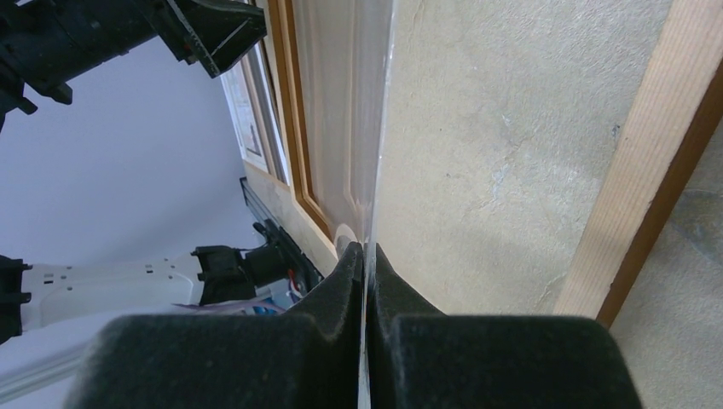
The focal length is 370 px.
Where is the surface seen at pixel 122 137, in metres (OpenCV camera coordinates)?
(-0.460, -0.137, 0.685)

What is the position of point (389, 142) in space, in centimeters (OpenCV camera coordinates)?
(1.4, -4.6, 25.1)

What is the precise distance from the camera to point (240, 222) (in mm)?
883

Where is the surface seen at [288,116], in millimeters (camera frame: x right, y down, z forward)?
(-79, -94, 368)

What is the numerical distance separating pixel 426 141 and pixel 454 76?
4.4cm

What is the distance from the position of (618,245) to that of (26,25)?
40.5 centimetres

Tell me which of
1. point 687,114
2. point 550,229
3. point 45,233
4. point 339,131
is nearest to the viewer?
point 687,114

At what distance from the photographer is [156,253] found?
803 millimetres

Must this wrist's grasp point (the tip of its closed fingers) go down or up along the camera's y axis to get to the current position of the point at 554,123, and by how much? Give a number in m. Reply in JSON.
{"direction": "up", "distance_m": 0.049}

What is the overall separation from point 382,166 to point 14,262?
465 mm

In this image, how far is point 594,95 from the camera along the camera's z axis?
0.13 metres

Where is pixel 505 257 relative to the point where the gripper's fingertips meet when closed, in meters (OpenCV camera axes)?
(0.071, 0.009, 0.039)

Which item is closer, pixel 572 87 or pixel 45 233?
pixel 572 87

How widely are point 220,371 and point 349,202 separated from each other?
289 millimetres

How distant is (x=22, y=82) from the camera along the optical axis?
0.957ft

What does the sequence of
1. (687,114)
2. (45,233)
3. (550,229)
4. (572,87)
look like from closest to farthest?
(687,114)
(572,87)
(550,229)
(45,233)

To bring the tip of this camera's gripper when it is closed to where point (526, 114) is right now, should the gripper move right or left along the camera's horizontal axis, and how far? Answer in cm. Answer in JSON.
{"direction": "right", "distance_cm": 6.7}

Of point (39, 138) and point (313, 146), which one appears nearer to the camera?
point (313, 146)

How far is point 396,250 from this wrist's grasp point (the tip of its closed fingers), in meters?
0.14

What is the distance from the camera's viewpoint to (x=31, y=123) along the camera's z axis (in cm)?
61.3

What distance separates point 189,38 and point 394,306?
31.0cm

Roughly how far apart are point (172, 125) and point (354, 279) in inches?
29.48

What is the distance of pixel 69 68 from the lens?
30.1 cm

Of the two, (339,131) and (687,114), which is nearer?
(687,114)

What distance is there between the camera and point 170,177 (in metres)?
0.76

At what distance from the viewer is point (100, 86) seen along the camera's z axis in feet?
2.10

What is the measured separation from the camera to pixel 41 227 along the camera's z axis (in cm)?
67.5
